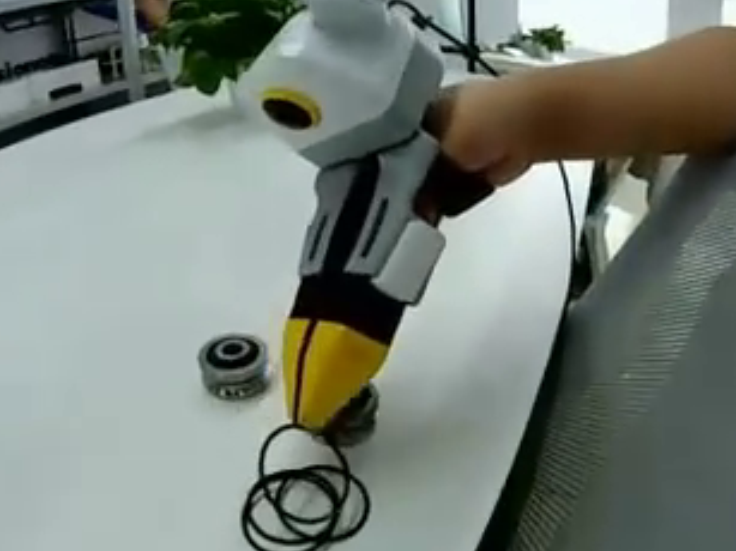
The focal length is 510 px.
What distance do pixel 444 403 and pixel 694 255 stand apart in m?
0.182

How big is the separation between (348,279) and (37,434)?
0.662ft

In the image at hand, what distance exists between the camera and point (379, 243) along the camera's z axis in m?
0.206

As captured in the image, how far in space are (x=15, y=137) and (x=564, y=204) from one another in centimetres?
276.9

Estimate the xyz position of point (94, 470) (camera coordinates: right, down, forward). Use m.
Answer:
(-0.141, 0.098, 0.220)

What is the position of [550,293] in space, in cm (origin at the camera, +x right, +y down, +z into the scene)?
(15.2, 1.1, 40.3)

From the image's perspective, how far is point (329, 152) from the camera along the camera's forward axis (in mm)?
238

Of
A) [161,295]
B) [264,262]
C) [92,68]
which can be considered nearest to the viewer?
[161,295]

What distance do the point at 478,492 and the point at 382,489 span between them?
0.158 ft

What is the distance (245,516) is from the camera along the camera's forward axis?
0.206m

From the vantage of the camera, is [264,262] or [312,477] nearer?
[312,477]

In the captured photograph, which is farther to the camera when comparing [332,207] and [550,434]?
[550,434]

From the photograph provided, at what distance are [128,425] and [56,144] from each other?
90.1 centimetres

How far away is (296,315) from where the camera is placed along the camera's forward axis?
0.237 m

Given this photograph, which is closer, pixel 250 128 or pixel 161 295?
pixel 161 295

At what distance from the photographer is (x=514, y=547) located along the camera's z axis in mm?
221

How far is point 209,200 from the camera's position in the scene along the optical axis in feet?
1.832

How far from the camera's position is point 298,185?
598mm

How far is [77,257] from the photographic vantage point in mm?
432

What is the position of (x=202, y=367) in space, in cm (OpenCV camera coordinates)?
(-9.3, 5.1, 27.3)

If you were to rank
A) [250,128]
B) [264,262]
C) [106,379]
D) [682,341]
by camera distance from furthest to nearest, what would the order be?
1. [250,128]
2. [264,262]
3. [106,379]
4. [682,341]

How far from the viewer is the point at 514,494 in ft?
0.841

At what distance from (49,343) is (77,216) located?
0.268 metres
